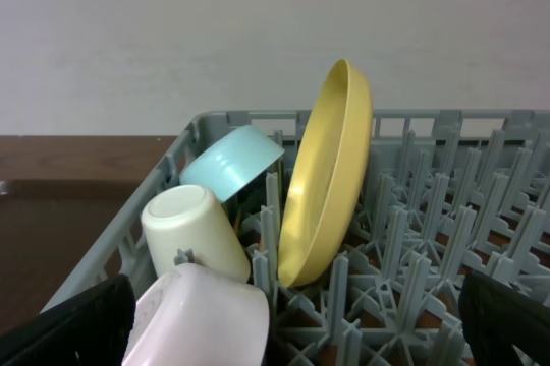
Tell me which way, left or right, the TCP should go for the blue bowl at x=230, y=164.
Pretty sure it's left.
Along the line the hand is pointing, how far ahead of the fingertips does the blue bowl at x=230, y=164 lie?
21.3 centimetres ahead.
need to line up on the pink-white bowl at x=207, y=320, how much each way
3.9 centimetres to the left and 5.2 centimetres down to line up with the pink-white bowl at x=207, y=320.
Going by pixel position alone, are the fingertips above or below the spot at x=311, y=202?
In the image, the fingertips are below the spot at x=311, y=202.
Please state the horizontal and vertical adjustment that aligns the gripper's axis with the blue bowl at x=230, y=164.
To line the gripper up with the blue bowl at x=230, y=164 in its own frame, it should move 5.7 centimetres to the left and 4.1 centimetres down.
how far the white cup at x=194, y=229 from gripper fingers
It measures 15.7 centimetres.
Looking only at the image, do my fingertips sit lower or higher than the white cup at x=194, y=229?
In the image, the fingertips appear lower than the white cup at x=194, y=229.
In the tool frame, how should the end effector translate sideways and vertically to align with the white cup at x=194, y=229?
In gripper coordinates, pointing the fingers straight at the white cup at x=194, y=229 calls for a shift of 6.9 centimetres to the left and 5.8 centimetres down.
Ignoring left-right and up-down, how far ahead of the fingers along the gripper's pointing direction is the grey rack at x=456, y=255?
The grey rack at x=456, y=255 is 16.5 centimetres ahead.
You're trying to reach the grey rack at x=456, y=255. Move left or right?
Right, no doubt.
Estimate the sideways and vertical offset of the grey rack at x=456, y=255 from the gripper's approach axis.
In the end effector's frame, pointing the fingers straight at the grey rack at x=456, y=255 calls for a shift of 14.5 centimetres to the right and 10.8 centimetres down.
